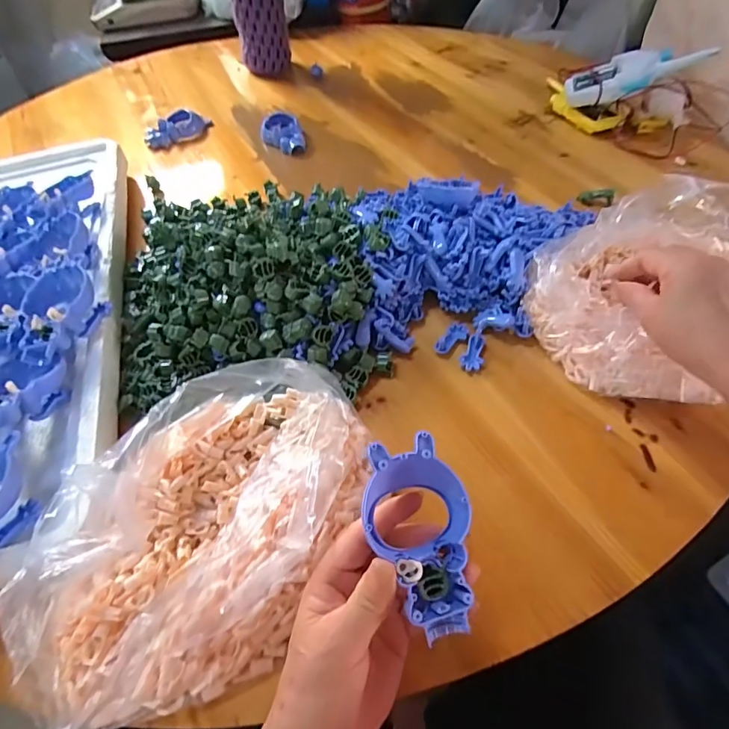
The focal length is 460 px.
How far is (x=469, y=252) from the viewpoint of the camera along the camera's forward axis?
42.6 centimetres

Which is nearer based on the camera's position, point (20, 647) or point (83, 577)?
point (20, 647)

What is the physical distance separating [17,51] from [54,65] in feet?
0.588

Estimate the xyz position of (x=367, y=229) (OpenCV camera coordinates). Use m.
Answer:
(0.003, -0.128, 0.436)

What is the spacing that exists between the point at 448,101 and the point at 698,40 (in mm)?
334

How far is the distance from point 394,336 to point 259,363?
0.436 feet

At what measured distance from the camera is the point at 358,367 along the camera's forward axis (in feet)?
1.309

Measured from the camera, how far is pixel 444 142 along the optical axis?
0.644 meters

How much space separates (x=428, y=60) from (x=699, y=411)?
0.776 meters

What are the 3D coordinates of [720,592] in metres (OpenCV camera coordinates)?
(0.457, 0.293, 0.589)

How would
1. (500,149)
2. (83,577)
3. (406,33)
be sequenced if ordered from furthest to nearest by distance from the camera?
1. (406,33)
2. (500,149)
3. (83,577)

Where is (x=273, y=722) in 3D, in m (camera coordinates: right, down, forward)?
(-0.047, 0.183, 0.234)

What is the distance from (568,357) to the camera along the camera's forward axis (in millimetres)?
389

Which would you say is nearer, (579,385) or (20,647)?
(20,647)

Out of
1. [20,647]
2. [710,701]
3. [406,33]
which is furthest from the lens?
[406,33]

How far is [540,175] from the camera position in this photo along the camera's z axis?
1.892 feet

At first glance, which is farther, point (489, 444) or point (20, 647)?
point (489, 444)

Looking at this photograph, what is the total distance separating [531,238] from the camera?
42.9 centimetres

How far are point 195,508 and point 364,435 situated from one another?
0.135 m

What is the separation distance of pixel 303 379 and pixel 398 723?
27.42 inches

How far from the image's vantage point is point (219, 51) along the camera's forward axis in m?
0.966

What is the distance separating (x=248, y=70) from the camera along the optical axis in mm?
870

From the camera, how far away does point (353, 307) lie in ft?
1.316
